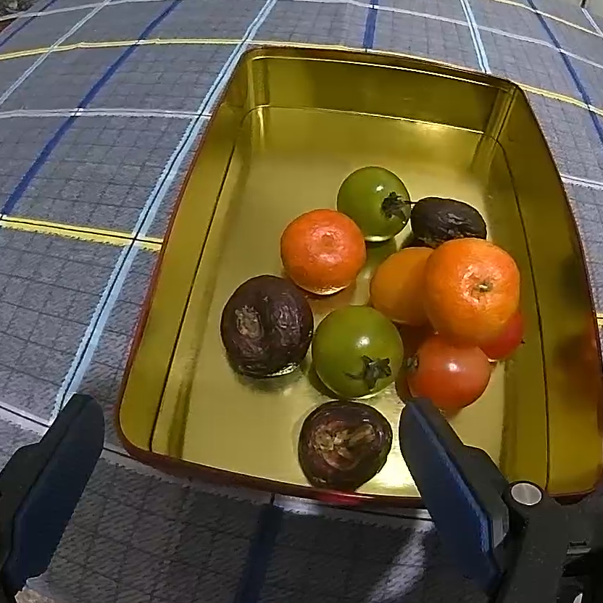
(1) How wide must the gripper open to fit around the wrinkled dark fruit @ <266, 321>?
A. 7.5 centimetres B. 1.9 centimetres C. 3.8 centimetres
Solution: C
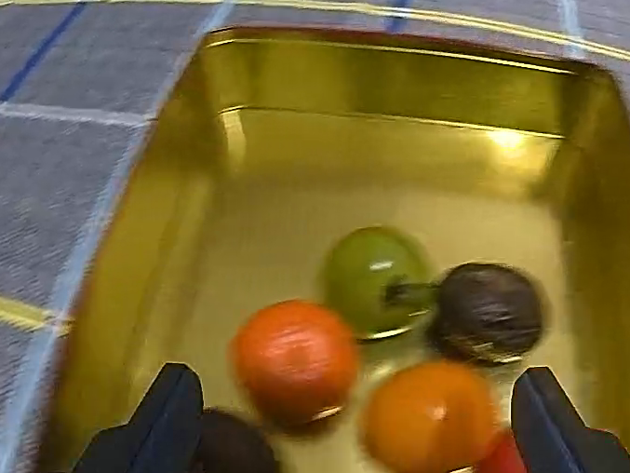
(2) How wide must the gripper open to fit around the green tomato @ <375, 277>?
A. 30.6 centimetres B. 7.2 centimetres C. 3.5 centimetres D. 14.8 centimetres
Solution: C
